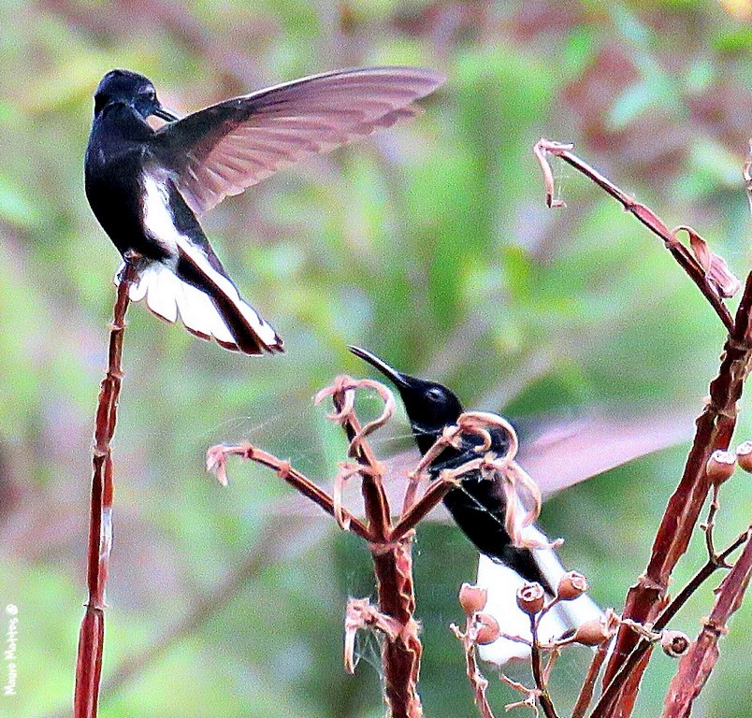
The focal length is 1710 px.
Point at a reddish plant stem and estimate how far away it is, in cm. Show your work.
Pixel: (638, 212)
Edges: (541, 139), (731, 319)
Size in the image = sqrt((731 - 541)^2 + (319 - 139)^2) = 262 px
Physical size ≈ 6.1 cm
Depth = focal length * physical size / size in the image = 1710 * 6.1 / 262 = 39.8 cm
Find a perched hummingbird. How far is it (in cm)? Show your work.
Pixel: (217, 168)
Edges: (119, 250), (413, 67)
Size in the image = sqrt((413 - 119)^2 + (250 - 67)^2) = 346 px
Physical size ≈ 10.3 cm
Depth = focal length * physical size / size in the image = 1710 * 10.3 / 346 = 50.9 cm
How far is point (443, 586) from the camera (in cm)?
53.2
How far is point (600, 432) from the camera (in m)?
0.482
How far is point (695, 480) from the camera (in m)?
0.413
